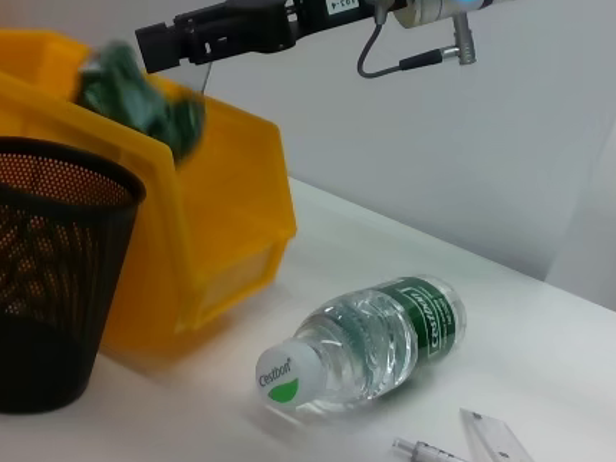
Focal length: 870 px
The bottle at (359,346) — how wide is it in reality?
5.8 cm.
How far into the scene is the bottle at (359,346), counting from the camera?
46.2 cm.
